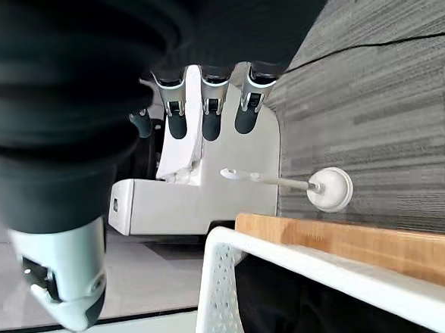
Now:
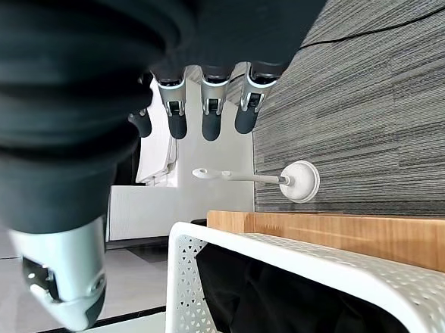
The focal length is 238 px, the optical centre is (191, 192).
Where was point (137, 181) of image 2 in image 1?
[158, 176]
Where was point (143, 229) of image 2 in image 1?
[163, 227]
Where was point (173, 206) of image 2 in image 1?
[195, 205]
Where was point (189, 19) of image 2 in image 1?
on the gripper
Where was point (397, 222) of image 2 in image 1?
out of view
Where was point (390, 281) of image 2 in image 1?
out of view
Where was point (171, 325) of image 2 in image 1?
out of view
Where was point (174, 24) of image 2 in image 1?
on the gripper
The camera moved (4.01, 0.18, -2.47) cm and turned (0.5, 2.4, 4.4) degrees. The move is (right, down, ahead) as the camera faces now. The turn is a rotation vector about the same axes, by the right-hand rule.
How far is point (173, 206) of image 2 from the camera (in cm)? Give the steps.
In image 1: (195, 205)
Lens distortion: small
With the camera's turn undone = (195, 205) rotated by (-0.5, -2.4, -4.4) degrees = (186, 207)
Parallax in x = 186 - 173 = 13 px
Pixels from centre = 186 - 191 = -5 px
Depth = (focal length * move right - pixels from centre * move ahead) / parallax = (238 * 4.01 - (-5) * (-2.47)) / 13 = (954.38 - 12.35) / 13 = 942.03 / 13 = 72.5 cm
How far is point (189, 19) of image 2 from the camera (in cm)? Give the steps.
In image 1: it moves with the camera, so can't triangulate
Estimated depth: about 6.1 cm
